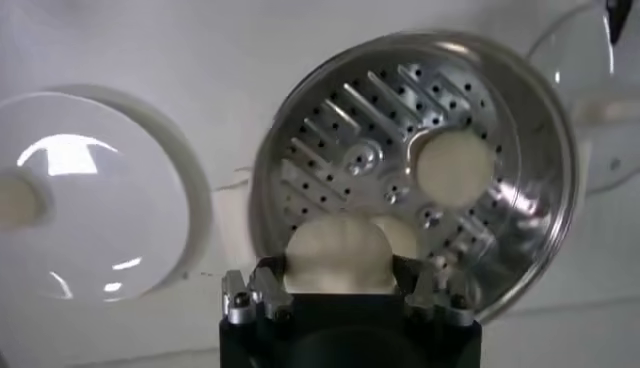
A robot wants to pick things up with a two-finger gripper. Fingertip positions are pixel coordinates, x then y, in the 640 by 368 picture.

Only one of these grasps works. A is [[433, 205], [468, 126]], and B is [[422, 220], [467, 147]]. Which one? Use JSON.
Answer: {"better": "A", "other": "finger_hits_object"}

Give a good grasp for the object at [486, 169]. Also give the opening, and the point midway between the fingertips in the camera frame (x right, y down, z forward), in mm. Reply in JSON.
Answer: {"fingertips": [[426, 202], [476, 129]], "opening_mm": 90, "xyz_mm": [133, -19, 342]}

